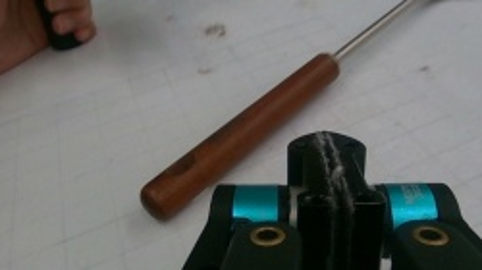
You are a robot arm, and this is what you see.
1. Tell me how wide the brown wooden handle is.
1.7 centimeters.
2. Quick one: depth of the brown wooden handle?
18.9 centimeters.
